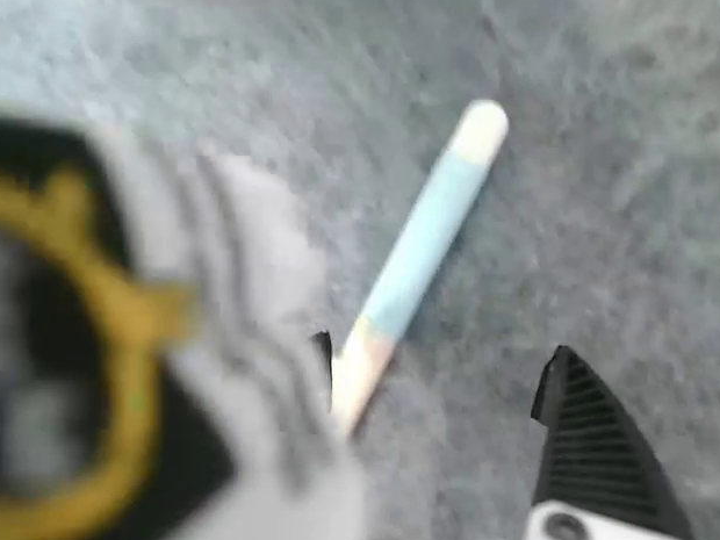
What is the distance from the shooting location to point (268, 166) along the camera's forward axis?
6.19 inches

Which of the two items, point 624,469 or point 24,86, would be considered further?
point 24,86

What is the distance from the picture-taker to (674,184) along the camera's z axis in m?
0.126

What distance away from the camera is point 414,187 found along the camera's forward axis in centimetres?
14.5

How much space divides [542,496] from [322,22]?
135mm

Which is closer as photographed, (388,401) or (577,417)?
(577,417)

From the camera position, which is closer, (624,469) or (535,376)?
(624,469)

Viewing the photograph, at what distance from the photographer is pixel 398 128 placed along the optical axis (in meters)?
0.147

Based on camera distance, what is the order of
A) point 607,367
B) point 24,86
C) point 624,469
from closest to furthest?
point 624,469 < point 607,367 < point 24,86

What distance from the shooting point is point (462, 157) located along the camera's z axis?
13.3cm

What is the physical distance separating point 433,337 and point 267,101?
0.279ft

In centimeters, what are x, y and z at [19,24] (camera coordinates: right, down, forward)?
(-11.6, -8.4, 18.0)

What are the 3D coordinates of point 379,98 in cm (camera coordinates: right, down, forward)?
(0.5, -4.9, 14.9)

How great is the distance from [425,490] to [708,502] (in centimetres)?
6.9

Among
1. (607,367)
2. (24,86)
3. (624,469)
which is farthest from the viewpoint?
(24,86)

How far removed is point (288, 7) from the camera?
0.510 feet

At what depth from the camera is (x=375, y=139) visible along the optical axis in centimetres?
14.9

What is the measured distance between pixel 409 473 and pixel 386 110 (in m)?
0.101

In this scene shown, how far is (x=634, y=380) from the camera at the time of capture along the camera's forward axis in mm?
127

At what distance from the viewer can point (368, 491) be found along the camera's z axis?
146 millimetres

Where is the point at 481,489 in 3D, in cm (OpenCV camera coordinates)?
(3.2, 5.8, 13.8)

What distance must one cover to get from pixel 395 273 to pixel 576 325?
4.8 cm

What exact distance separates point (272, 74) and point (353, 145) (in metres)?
0.034
